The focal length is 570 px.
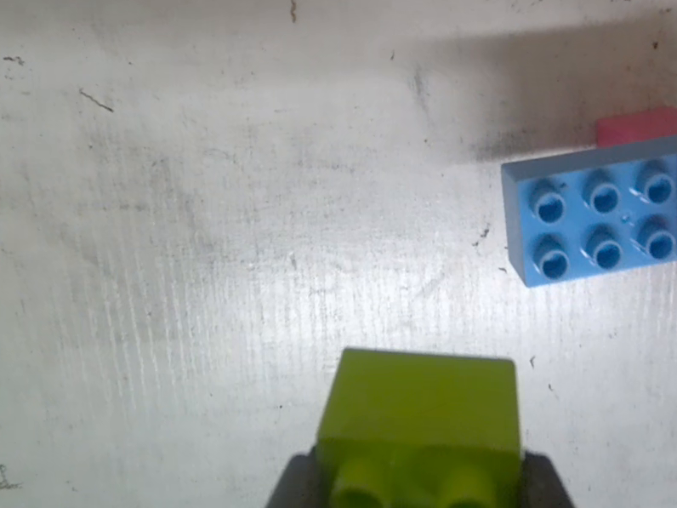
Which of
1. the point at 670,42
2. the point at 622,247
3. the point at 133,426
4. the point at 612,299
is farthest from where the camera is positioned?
the point at 133,426

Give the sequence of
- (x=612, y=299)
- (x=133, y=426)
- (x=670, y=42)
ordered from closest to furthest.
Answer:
(x=670, y=42)
(x=612, y=299)
(x=133, y=426)

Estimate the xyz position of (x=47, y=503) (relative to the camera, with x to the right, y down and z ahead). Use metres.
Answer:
(-0.113, 0.090, 0.263)

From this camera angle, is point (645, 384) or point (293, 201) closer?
point (293, 201)

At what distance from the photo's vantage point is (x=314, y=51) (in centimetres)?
19.6

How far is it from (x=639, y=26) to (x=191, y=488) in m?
0.25

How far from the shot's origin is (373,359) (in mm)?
105

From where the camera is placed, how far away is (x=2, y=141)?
211mm

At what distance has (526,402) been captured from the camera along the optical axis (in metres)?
0.24

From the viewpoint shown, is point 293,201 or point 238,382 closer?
point 293,201

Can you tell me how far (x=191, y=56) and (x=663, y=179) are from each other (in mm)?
158

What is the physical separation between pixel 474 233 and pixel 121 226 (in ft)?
0.43

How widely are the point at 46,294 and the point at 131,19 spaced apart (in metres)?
0.10

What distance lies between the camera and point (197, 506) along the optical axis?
26.4 cm

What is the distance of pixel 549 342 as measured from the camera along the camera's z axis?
235 millimetres

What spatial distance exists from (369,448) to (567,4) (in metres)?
0.17

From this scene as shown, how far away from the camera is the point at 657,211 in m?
0.15

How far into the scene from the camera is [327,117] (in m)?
0.20

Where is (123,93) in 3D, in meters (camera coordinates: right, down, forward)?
(-0.073, -0.054, 0.204)

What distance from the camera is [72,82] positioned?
20.3 centimetres

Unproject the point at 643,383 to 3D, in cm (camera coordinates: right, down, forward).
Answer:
(13.4, 5.2, 24.1)

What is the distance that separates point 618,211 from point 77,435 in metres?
0.22

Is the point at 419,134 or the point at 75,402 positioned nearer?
the point at 419,134
